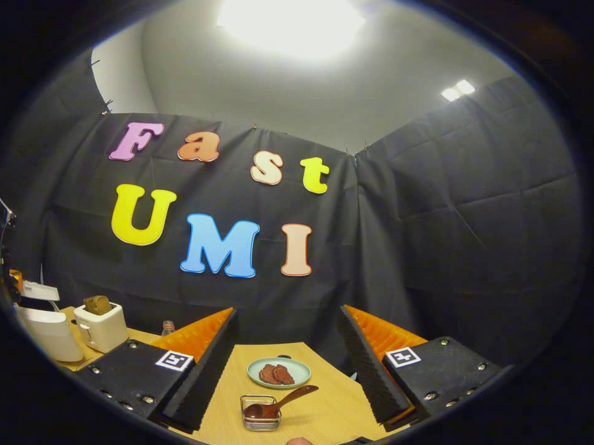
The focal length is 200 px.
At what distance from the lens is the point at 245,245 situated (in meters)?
0.883

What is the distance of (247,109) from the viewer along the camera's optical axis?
6.436 feet

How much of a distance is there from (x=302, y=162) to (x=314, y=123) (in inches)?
53.88

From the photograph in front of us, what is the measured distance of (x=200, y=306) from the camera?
721mm

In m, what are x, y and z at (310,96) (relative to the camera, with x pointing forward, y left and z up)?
(1.705, -0.164, 1.521)

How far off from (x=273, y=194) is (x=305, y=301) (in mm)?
639

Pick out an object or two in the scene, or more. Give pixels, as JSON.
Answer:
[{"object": "pale wooden table", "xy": [322, 419]}, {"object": "wire chopstick holder", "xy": [261, 413]}]

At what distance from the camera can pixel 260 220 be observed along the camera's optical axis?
0.941 m

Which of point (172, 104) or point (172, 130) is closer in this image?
point (172, 130)

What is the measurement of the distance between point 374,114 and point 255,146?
1.609 meters

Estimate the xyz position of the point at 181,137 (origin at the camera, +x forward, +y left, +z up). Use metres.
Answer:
(0.875, 0.633, 0.544)

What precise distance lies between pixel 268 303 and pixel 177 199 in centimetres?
69.5

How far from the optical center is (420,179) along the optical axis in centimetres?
81.2

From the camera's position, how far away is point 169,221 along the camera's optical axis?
762 mm

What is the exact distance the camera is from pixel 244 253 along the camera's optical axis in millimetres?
870

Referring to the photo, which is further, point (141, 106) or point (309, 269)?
point (141, 106)

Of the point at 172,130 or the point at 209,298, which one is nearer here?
the point at 209,298

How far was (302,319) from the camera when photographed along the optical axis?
86.9cm
